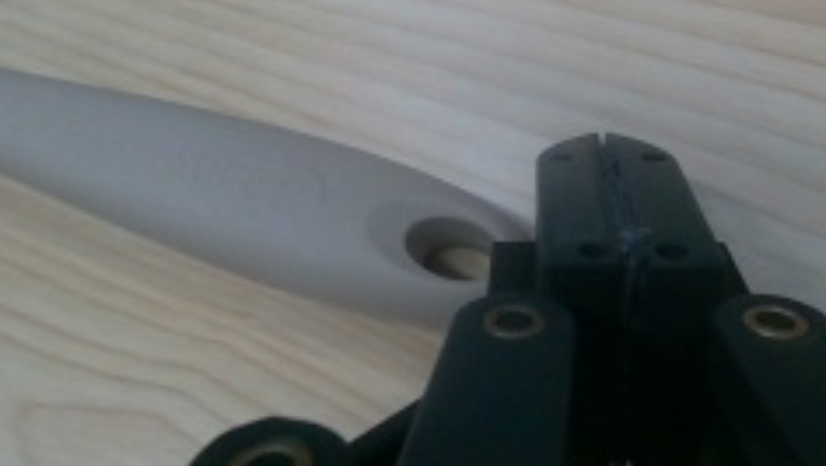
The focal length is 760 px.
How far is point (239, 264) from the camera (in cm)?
11.2
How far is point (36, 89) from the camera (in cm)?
12.8
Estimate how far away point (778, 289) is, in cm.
10.6
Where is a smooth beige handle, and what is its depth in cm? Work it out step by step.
Pixel: (295, 211)
Endpoints: (183, 249), (221, 117)
Span in the image = √((221 − 183)² + (249 − 117)²) = 137 px
Actual span ≈ 2.0 cm
Distance = focal length × actual span ÷ span in the image = 760 × 2.0 ÷ 137 = 11.1 cm
